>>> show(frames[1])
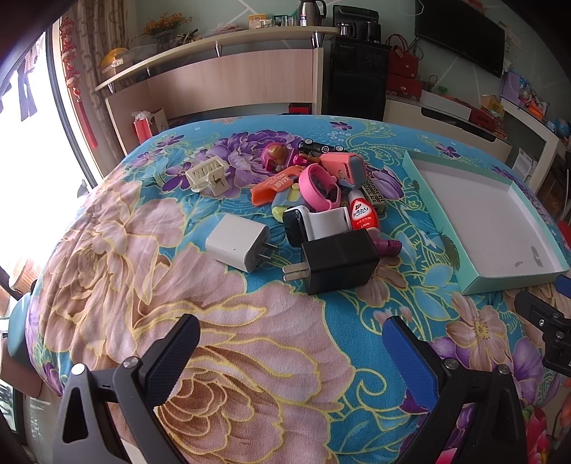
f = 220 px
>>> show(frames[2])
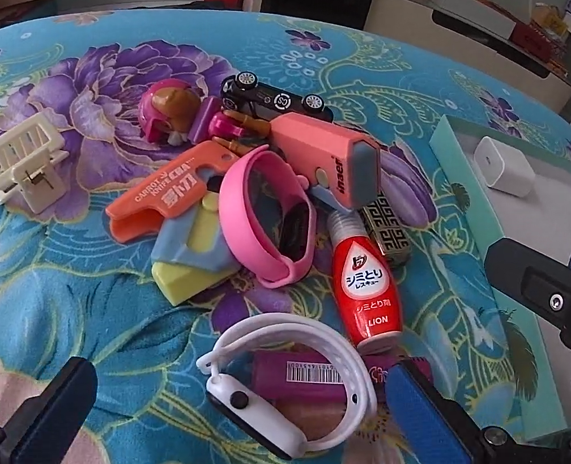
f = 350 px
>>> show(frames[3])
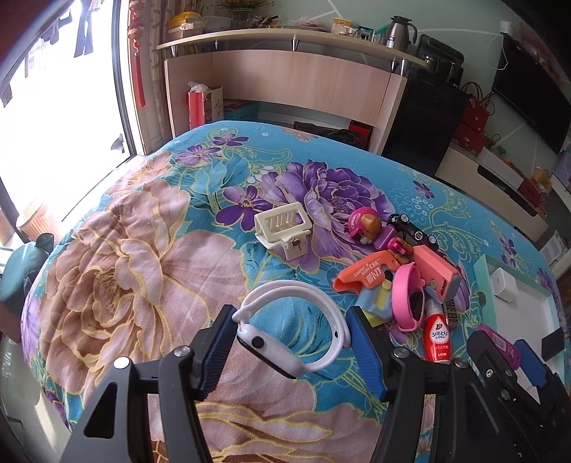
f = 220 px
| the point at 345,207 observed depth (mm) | 278 |
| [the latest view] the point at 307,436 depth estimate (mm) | 118 |
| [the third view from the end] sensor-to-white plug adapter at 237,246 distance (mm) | 172 |
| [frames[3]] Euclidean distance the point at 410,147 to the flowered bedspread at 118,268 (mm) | 1368 |
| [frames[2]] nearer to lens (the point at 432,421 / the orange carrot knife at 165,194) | point at 432,421 |
